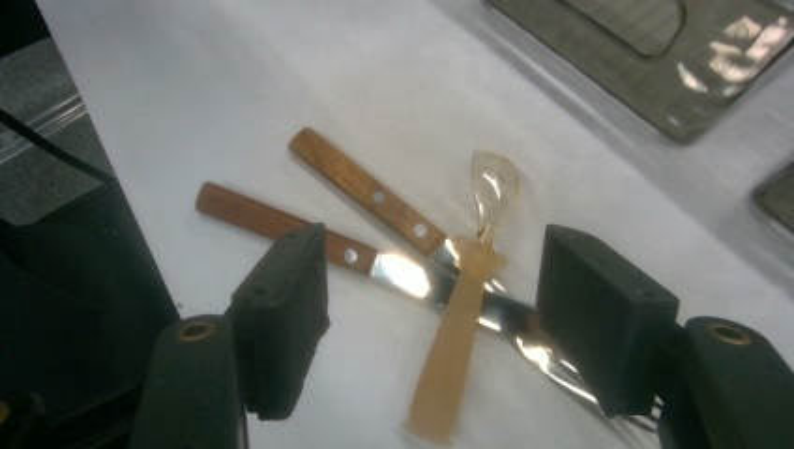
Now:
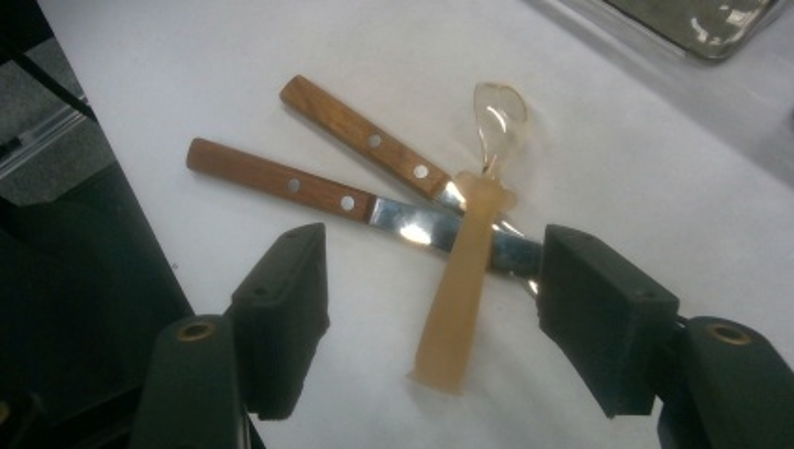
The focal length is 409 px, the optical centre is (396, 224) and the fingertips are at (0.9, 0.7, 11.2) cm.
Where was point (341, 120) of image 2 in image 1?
[347, 175]
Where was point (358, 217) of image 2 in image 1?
[360, 270]
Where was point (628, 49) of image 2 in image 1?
[609, 124]
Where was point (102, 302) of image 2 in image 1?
[100, 332]
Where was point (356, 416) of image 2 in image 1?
out of view
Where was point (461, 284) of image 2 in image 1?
[455, 335]
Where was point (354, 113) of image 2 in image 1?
[359, 168]
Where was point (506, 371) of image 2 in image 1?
[492, 423]
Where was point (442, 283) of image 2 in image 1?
[438, 335]
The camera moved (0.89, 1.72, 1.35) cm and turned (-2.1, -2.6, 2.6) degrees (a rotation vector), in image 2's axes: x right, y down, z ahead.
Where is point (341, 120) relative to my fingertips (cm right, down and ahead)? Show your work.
Match in image 1: (347, 175)
Lens distortion: small
Corrected for the turn = (347, 175) rotated by (2.1, 2.6, -2.6) degrees = (363, 162)
Parallax in y = 162 − 120 = 42 px
Pixels from centre = 162 − 224 = -62 px
Depth = (focal length × move down − pixels from centre × move ahead) ÷ parallax = (409 × 1.72 − (-62) × 1.35) ÷ 42 = (703.48 − (-83.7)) ÷ 42 = 787.18 ÷ 42 = 18.7 cm
Right of the camera = (x − centre x) × depth ÷ focal length = (341 − 396) × 18.7 ÷ 409 = -2.5 cm
Down from the camera = (y − centre y) × depth ÷ focal length = (120 − 224) × 18.7 ÷ 409 = -4.8 cm
Offset = (right, down, depth) − fingertips = (-2.5, -4.8, 18.7) − (0.9, 0.7, 11.2) = (-3.4, -5.5, 7.5) cm
If I closed now, would that point be between the fingertips? no
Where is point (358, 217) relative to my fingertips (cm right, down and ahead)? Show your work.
Match in image 1: (360, 270)
Lens distortion: small
Corrected for the turn = (360, 270) rotated by (2.1, 2.6, -2.6) degrees = (380, 256)
Parallax in y = 256 − 217 = 39 px
Pixels from centre = 256 − 224 = 32 px
Depth = (focal length × move down − pixels from centre × move ahead) ÷ parallax = (409 × 1.72 − 32 × 1.35) ÷ 39 = (703.48 − 43.2) ÷ 39 = 660.28 ÷ 39 = 16.9 cm
Right of the camera = (x − centre x) × depth ÷ focal length = (358 − 396) × 16.9 ÷ 409 = -1.6 cm
Down from the camera = (y − centre y) × depth ÷ focal length = (217 − 224) × 16.9 ÷ 409 = -0.3 cm
Offset = (right, down, depth) − fingertips = (-1.6, -0.3, 16.9) − (0.9, 0.7, 11.2) = (-2.5, -1.0, 5.7) cm
If I closed now, would that point be between the fingertips? no
